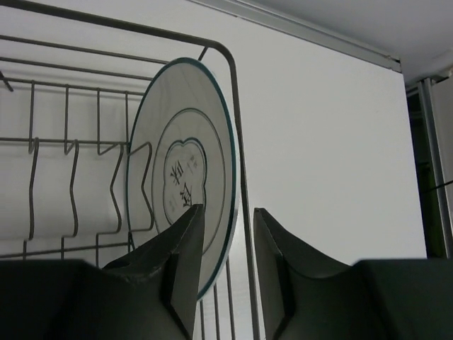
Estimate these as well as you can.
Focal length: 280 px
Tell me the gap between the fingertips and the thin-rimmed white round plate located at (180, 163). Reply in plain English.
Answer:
Something like 8.9 cm.
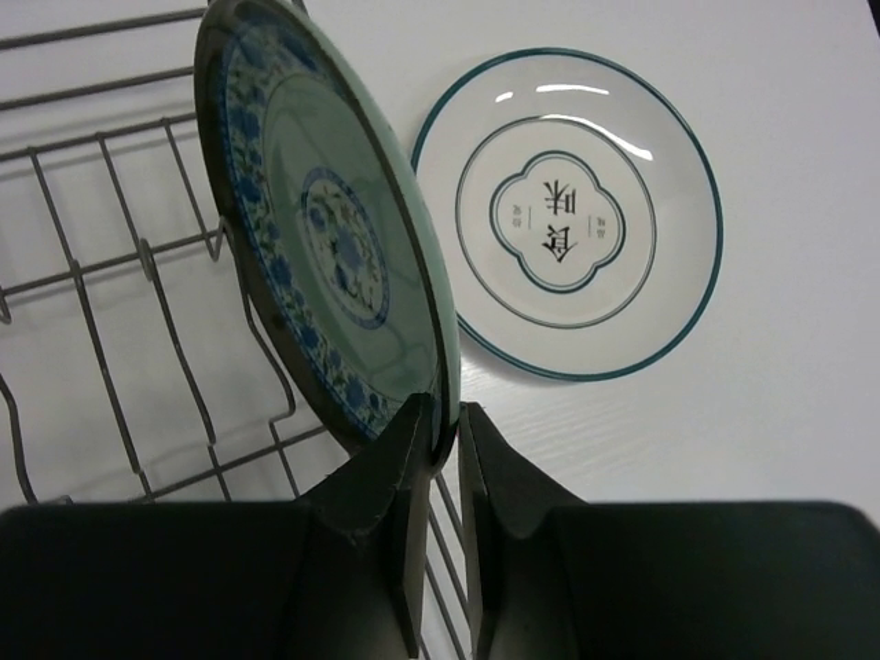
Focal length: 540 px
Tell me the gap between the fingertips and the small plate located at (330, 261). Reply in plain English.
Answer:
Something like 7.2 cm.
